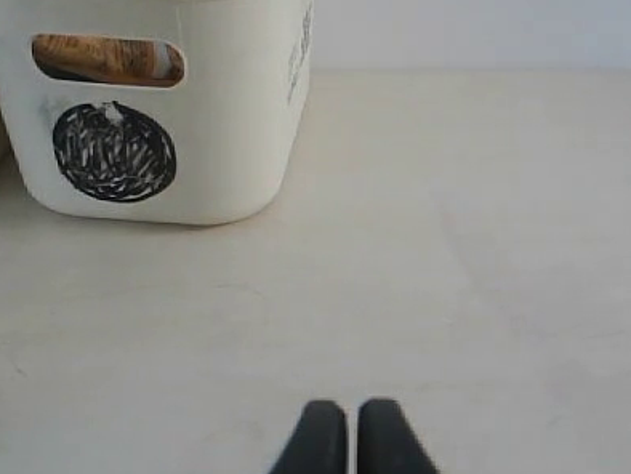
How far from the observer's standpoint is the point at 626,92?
25.16 inches

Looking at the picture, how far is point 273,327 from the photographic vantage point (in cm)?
40.3

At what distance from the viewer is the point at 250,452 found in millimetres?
339

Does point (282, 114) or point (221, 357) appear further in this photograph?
point (282, 114)

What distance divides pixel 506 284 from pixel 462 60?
11.45 inches

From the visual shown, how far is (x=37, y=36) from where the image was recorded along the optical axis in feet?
1.337

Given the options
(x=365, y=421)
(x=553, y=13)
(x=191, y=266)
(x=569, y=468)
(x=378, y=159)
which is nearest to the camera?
(x=365, y=421)

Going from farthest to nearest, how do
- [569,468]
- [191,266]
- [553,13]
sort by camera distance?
[553,13] → [191,266] → [569,468]

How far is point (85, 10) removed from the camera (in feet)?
1.273

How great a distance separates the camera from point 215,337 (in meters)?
0.397

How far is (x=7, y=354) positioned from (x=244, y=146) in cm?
16.2

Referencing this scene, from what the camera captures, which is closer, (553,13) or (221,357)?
(221,357)

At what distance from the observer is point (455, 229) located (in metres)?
0.475

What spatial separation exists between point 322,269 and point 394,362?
81mm

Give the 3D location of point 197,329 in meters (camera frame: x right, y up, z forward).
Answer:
(-0.059, -0.047, 0.403)

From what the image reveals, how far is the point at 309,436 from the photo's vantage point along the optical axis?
0.335 feet

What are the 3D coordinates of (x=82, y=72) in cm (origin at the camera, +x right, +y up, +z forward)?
(-12.0, 8.5, 42.1)

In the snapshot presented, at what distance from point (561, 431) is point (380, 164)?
24.6 cm

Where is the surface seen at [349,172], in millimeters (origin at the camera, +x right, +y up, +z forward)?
(23, 44, 530)

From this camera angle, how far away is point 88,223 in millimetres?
479

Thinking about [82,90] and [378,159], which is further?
[378,159]

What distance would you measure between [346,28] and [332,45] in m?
0.019

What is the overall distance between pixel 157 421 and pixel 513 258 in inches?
8.65
